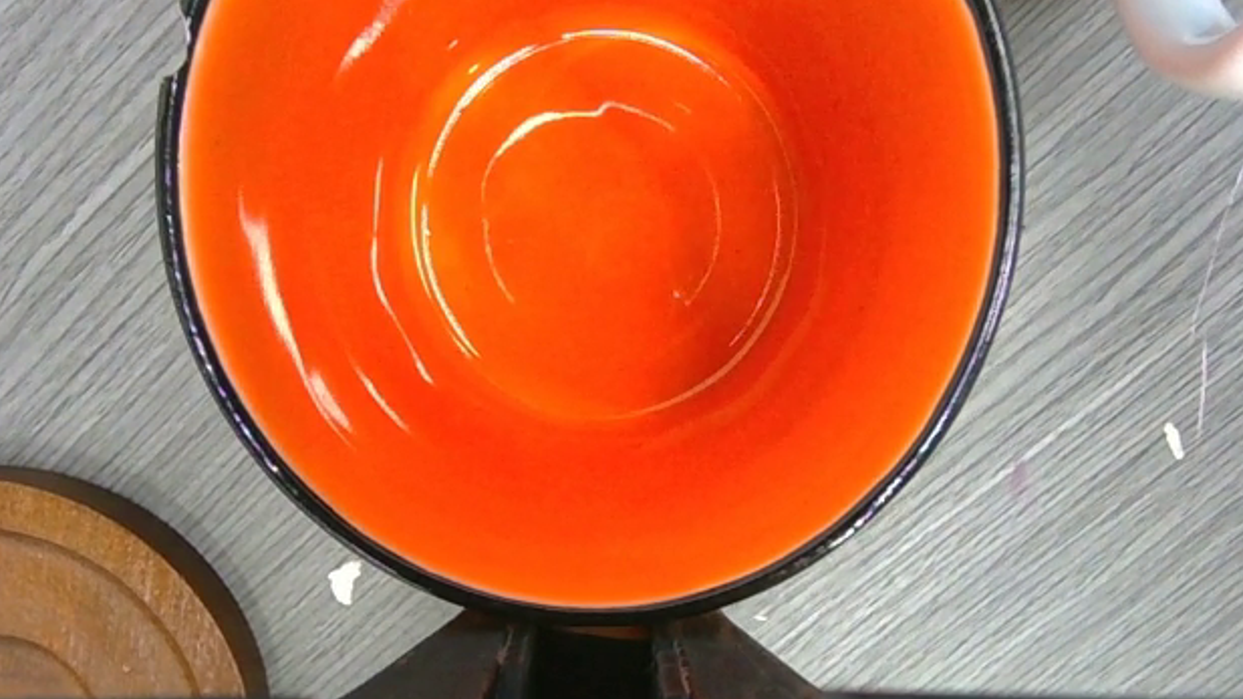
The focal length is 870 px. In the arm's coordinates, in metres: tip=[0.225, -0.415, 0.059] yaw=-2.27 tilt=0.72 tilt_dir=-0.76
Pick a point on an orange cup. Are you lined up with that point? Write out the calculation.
Orange cup: pixel (591, 218)
Going straight down, the gripper lands at: (591, 569)
Offset right in the image ~ 0.001 m
Offset up in the image ~ 0.058 m
Image right, in the arm's axes = (cos(yaw), sin(yaw)) = (cos(-2.27), sin(-2.27)) = (-0.644, -0.765)
Image up, in the arm's axes = (-sin(yaw), cos(yaw)) = (0.765, -0.644)
Move = offset right * image right + offset up * image up = 0.001 * (-0.644, -0.765) + 0.058 * (0.765, -0.644) = (0.044, -0.038) m
New position = tip + move = (0.225, -0.415) + (0.044, -0.038) = (0.269, -0.453) m
Distance to move = sqrt(0.044**2 + (-0.038)**2) = 0.058 m
Lined up (within 0.02 m)? 0.058 >= 0.02, so no
